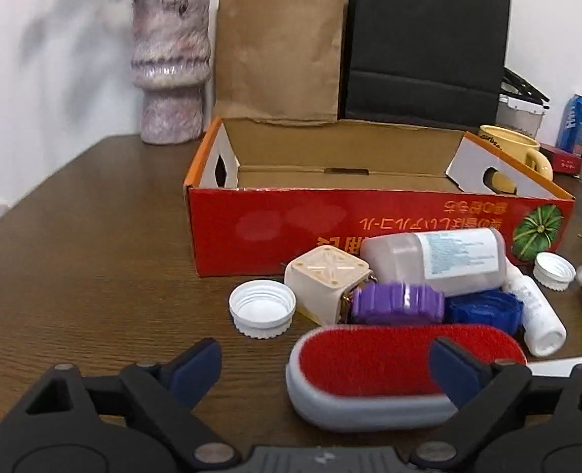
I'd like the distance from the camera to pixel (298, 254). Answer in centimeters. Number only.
27.6
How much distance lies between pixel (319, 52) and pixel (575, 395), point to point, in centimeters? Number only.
57.9
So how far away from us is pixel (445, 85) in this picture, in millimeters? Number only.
522
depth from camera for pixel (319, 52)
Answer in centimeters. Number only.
54.3
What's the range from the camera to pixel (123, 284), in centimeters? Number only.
26.5
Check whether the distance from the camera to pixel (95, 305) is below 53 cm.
yes
